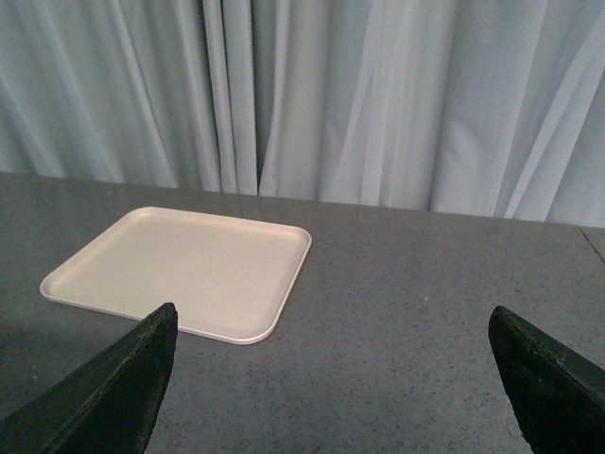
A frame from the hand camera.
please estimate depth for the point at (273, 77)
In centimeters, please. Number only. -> 56.2
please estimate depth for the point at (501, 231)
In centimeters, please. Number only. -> 58.5
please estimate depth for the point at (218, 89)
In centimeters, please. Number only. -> 58.0
